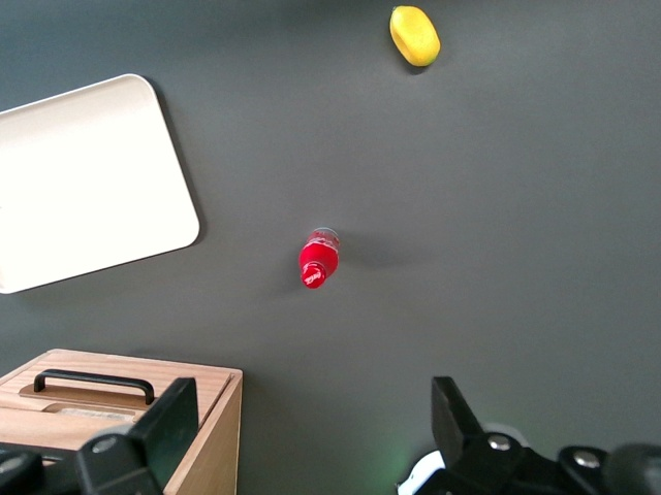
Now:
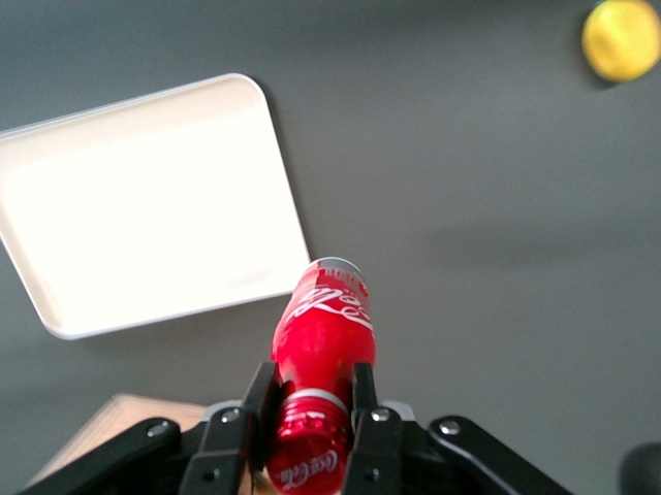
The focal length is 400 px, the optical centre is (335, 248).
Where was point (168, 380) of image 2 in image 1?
[92, 328]
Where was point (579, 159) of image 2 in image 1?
[399, 129]
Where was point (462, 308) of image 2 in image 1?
hidden
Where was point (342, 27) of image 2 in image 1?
[207, 38]
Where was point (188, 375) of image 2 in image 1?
[108, 324]
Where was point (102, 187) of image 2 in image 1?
[35, 167]
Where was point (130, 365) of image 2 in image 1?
[61, 316]
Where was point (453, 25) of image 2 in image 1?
[289, 32]
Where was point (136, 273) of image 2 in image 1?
[63, 237]
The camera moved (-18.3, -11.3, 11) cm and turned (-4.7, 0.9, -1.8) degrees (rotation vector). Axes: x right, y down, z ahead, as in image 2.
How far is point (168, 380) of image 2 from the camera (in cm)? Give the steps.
Same point in image 1: (92, 328)
Lens distortion: small
Without the rotation = (92, 328) rotated by (4.7, -0.9, 1.8) degrees = (84, 287)
Disparity in y = 287 - 380 = -93 px
Pixels from centre = 287 - 248 = 39 px
Depth = (focal length * move down - pixels from centre * move ahead) / disparity = (400 * (-11.3) - 39 * 11) / (-93) = (-4520 - 429) / (-93) = -4949 / (-93) = 53.2 cm
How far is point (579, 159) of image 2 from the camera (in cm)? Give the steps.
Same point in image 1: (399, 129)
Lens distortion: small
Without the rotation = (399, 129) rotated by (4.7, -0.9, 1.8) degrees = (399, 95)
Disparity in x = 399 - 579 = -180 px
Pixels from centre = 399 - 335 = 64 px
Depth = (focal length * move right - pixels from centre * move ahead) / disparity = (400 * (-18.3) - 64 * 11) / (-180) = (-7320 - 704) / (-180) = -8024 / (-180) = 44.6 cm
